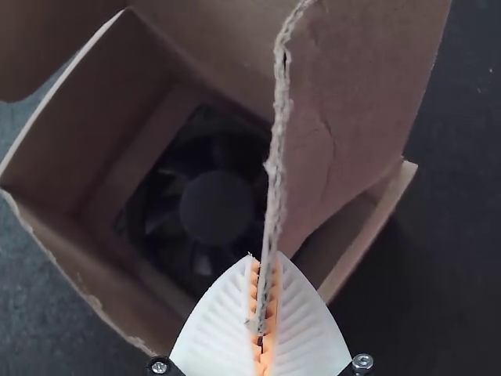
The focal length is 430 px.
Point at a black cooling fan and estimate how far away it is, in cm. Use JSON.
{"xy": [210, 207], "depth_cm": 24.3}
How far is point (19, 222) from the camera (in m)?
0.289
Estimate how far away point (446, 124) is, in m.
0.250
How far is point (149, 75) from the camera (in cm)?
25.9
